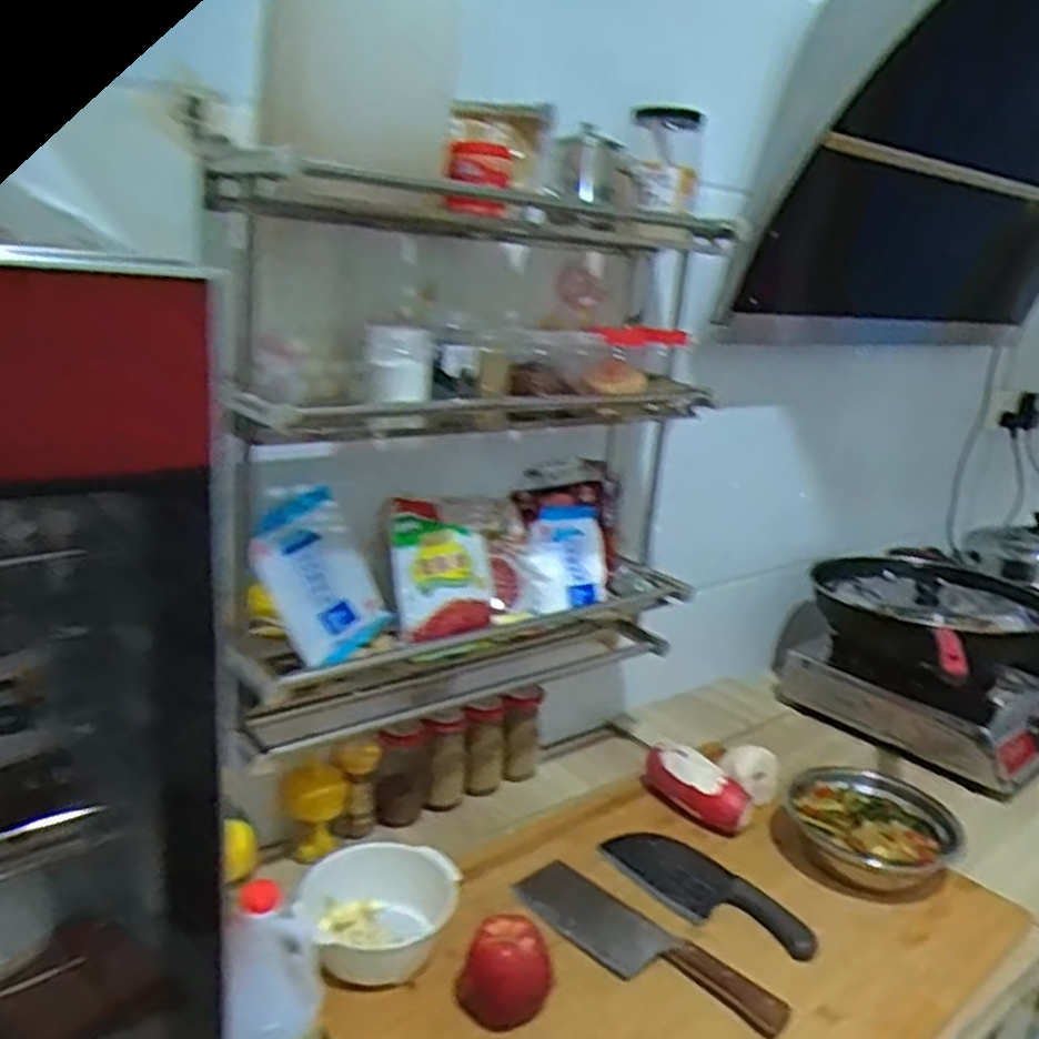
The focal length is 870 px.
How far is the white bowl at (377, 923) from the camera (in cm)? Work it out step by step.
Opposite edges: (293, 907), (456, 907)
Physical size across the line of sight ≈ 15.5 cm
Size in the image = 456 - 293 = 163 px
Depth = focal length × physical size / size in the image = 870 × 15.5 / 163 = 82.7 cm
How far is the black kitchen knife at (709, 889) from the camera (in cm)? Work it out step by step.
Opposite edges: (615, 836), (811, 959)
Physical size across the line of sight ≈ 25.1 cm
Size in the image = √((811 - 615)² + (959 - 836)²) = 231 px
Depth = focal length × physical size / size in the image = 870 × 25.1 / 231 = 94.5 cm
